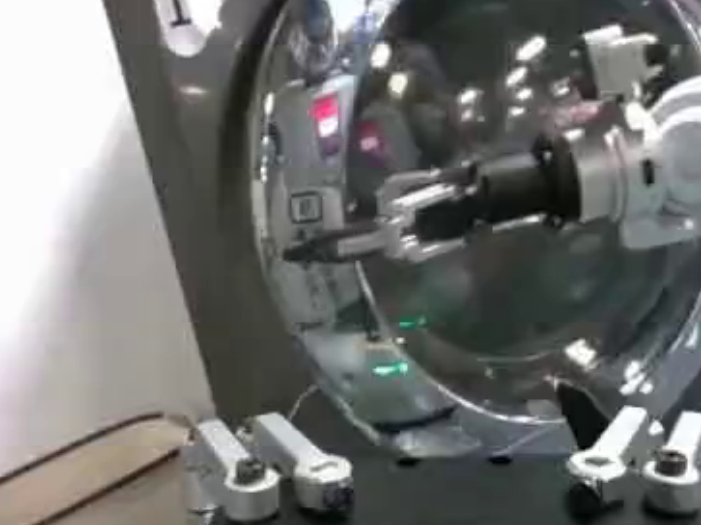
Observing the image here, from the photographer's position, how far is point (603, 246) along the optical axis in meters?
0.612

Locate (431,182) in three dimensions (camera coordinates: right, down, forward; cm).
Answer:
(5.2, -5.0, 39.7)

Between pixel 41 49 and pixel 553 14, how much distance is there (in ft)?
3.804

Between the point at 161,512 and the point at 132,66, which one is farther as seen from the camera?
the point at 161,512

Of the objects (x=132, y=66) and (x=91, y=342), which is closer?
(x=132, y=66)

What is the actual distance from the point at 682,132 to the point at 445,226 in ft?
0.531

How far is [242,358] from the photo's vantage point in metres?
0.630

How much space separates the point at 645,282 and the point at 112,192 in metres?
1.158

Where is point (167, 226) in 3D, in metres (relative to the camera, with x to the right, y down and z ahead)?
(-0.172, -0.034, 0.626)

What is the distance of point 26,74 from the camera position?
53.97 inches

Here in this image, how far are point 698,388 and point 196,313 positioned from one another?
0.549 metres

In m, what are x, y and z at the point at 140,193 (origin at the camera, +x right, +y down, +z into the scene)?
(-0.455, -0.150, 1.445)

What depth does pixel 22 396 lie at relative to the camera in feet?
4.582

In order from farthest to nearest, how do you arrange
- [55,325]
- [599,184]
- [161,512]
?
[55,325] → [161,512] → [599,184]

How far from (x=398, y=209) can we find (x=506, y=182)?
0.242 feet

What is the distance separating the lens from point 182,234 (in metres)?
0.619

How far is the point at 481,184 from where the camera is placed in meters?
0.395

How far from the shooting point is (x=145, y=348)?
1.458 meters

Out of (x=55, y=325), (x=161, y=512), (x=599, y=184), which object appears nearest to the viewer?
(x=599, y=184)

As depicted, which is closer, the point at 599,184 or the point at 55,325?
the point at 599,184

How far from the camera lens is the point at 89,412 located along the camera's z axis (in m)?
1.432

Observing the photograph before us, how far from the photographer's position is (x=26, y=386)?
4.586 feet

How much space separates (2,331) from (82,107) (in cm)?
49.1
